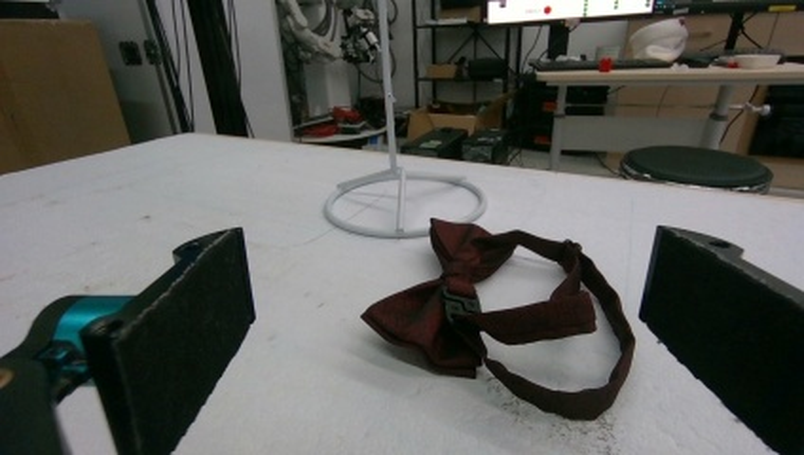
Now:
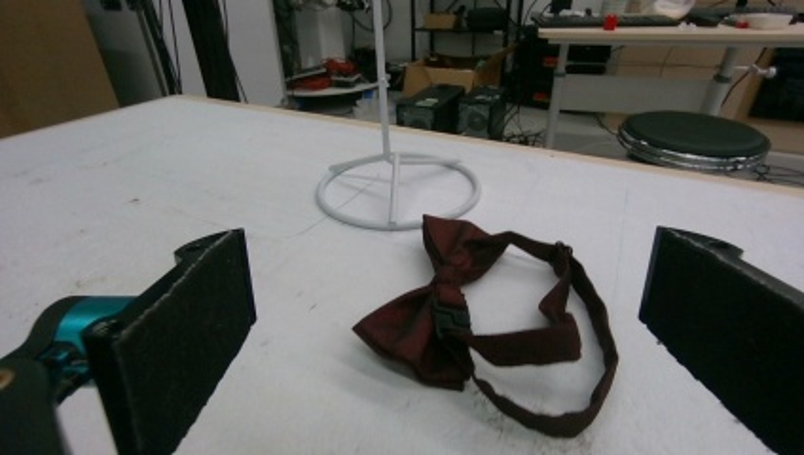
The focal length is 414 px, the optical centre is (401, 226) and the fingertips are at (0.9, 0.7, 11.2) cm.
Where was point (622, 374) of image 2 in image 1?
[640, 361]
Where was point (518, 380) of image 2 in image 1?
[532, 366]
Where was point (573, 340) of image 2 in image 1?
[588, 311]
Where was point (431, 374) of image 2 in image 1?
[442, 360]
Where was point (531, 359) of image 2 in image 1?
[545, 333]
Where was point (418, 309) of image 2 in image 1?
[427, 300]
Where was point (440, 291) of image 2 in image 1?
[449, 283]
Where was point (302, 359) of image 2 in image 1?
[309, 351]
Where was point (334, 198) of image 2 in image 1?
[342, 211]
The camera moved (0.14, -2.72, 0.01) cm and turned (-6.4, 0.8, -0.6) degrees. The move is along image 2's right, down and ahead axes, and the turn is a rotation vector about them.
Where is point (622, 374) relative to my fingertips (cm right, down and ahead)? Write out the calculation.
Match in image 1: (640, 361)
Lens distortion: small
With the camera's turn undone = (640, 361) rotated by (6.4, -0.8, 0.6) degrees = (624, 313)
Shift in y = 313 - 374 = -61 px
Pixels from centre = 313 - 226 = 87 px
Depth = (focal length * move down - pixels from centre * move ahead) / shift = (414 * (-2.72) - 87 * 0.01) / (-61) = (-1126.08 - 0.87) / (-61) = -1126.95 / (-61) = 18.5 cm
Right of the camera: about 10.0 cm
Down from the camera: about 6.7 cm
From the fingertips = (right, down, depth) - fingertips = (10.0, 6.7, 18.5) - (0.9, 0.7, 11.2) = (9.1, 6.0, 7.3) cm
Would closing now pinch that exact spot? no
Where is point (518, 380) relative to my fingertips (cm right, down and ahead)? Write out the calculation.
Match in image 1: (532, 366)
Lens distortion: small
With the camera's turn undone = (532, 366) rotated by (6.4, -0.8, 0.6) degrees = (521, 317)
Shift in y = 317 - 380 = -63 px
Pixels from centre = 317 - 226 = 91 px
Depth = (focal length * move down - pixels from centre * move ahead) / shift = (414 * (-2.72) - 91 * 0.01) / (-63) = (-1126.08 - 0.91) / (-63) = -1126.99 / (-63) = 17.9 cm
Right of the camera = (x - centre x) * depth / focal length = (518 - 401) * 17.9 / 414 = 5.1 cm
Down from the camera = (y - centre y) * depth / focal length = (380 - 226) * 17.9 / 414 = 6.7 cm
From the fingertips = (right, down, depth) - fingertips = (5.1, 6.7, 17.9) - (0.9, 0.7, 11.2) = (4.2, 6.0, 6.7) cm
Would closing now pinch that exact spot? no
